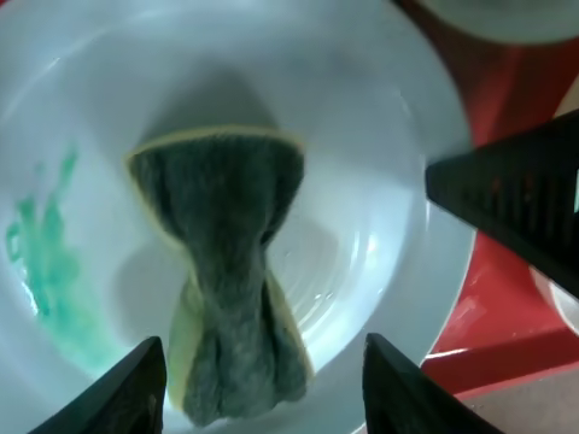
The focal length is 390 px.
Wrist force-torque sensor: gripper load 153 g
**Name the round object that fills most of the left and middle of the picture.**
A white plate

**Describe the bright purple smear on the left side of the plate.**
The smear on the left side of the plate is green, not purple.

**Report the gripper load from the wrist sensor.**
153 g

**Is the spot at <303, 320> nearer the camera than the sponge seen at <223, 241>, or is it the reverse?**
The sponge seen at <223, 241> is the nearer one.

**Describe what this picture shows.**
A dark green sponge with a yellowish edge sits on a white plate with a green smear, with black gripper parts in view and a red surface underneath.

